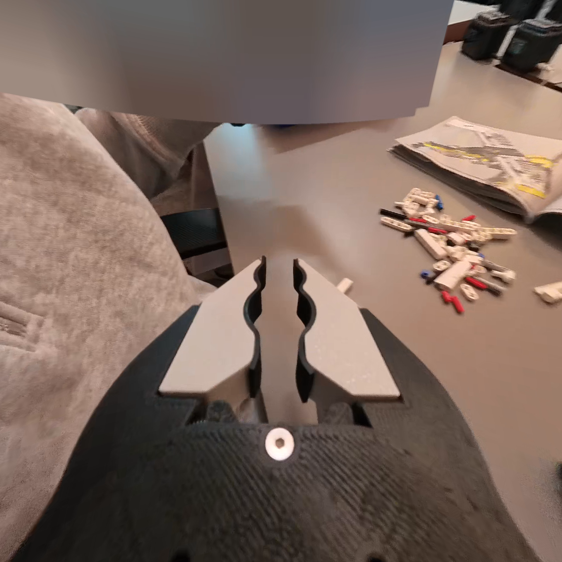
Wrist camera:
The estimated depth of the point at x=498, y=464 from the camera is 5.9 inches.
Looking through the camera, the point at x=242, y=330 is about 3.3 inches away.
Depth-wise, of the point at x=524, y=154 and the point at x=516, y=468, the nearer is the point at x=516, y=468.
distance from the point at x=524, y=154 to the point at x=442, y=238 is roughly 6.6 inches
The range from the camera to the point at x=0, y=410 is 3.8 inches.
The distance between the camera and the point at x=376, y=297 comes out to 8.8 inches.
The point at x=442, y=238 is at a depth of 9.6 inches.
